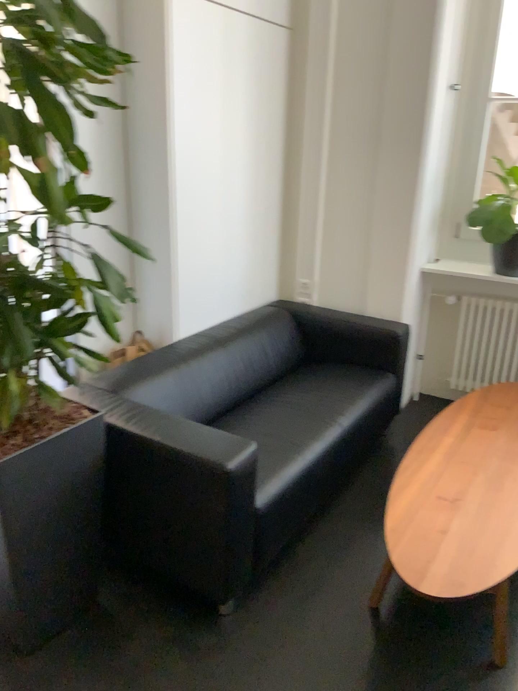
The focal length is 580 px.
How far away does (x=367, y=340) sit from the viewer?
10.3 ft

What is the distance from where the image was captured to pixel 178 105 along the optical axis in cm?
251

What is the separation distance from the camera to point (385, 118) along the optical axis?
3.05 metres

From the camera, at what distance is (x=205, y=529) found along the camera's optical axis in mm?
1837

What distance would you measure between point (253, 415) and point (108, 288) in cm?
104

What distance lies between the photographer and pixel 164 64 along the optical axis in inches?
94.3

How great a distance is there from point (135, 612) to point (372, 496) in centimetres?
122

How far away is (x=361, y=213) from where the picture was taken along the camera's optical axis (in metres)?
3.25

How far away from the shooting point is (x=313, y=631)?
1955mm

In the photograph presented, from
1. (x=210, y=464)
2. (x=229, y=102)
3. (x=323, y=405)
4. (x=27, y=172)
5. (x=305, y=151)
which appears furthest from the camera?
(x=305, y=151)

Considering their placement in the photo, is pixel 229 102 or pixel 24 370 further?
pixel 229 102

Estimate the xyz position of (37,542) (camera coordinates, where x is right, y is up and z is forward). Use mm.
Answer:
(-669, -622, 1753)

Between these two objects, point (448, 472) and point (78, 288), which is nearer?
point (78, 288)

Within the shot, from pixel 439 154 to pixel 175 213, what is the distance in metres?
1.73

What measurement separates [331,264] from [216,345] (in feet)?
3.31

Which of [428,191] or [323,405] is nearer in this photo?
[323,405]

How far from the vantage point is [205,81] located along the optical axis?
8.78 ft

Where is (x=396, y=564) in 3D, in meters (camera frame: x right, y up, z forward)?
(0.41, -0.67, 1.72)

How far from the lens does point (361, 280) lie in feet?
11.0

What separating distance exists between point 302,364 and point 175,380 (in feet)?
3.33

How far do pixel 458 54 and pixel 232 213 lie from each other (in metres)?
1.59

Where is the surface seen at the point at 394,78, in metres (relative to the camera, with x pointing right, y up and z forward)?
(0.70, 1.34, 2.97)

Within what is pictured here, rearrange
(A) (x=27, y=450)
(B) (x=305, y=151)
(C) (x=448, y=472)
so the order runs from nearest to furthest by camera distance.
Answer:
(A) (x=27, y=450)
(C) (x=448, y=472)
(B) (x=305, y=151)
